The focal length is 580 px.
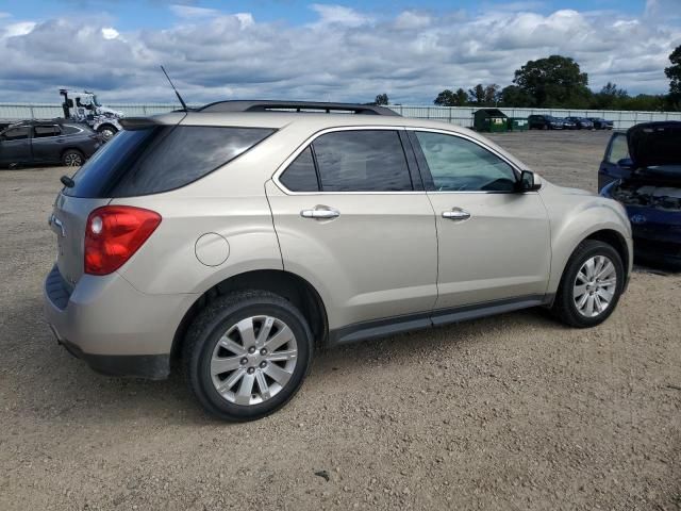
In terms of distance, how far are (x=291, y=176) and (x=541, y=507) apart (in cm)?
207

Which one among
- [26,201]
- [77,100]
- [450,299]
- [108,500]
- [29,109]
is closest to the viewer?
[108,500]

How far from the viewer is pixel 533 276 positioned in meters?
4.18

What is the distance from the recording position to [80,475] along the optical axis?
109 inches

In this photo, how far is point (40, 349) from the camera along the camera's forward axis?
4.20 metres

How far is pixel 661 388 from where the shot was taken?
3588 millimetres

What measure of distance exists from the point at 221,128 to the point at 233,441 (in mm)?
1694

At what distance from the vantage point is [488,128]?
46688 millimetres

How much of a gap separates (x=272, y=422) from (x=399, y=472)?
829 mm

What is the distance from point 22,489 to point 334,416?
1578 millimetres

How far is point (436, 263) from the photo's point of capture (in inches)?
146

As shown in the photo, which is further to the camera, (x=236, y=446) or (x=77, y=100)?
(x=77, y=100)

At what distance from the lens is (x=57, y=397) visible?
353 centimetres

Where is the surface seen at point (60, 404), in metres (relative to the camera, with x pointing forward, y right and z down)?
(3.46, -1.68, 0.89)

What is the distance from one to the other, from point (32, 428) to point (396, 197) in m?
2.47

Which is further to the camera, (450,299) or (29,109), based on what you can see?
(29,109)

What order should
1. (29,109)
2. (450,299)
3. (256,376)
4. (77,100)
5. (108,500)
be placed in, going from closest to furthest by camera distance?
(108,500) → (256,376) → (450,299) → (77,100) → (29,109)

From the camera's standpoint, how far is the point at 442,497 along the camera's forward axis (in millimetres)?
2596

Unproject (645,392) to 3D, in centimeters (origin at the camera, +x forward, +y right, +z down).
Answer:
(353, 187, 84)

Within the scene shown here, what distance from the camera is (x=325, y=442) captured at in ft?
9.98

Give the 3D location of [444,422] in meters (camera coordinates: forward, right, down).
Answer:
(3.21, 0.58, 0.93)

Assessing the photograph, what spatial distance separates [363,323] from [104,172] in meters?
1.71

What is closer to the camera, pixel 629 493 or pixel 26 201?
pixel 629 493
